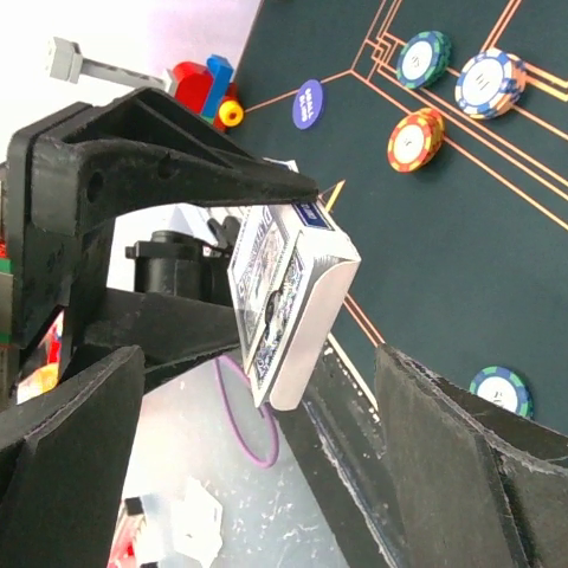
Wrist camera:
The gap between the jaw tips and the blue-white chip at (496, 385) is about 231mm.
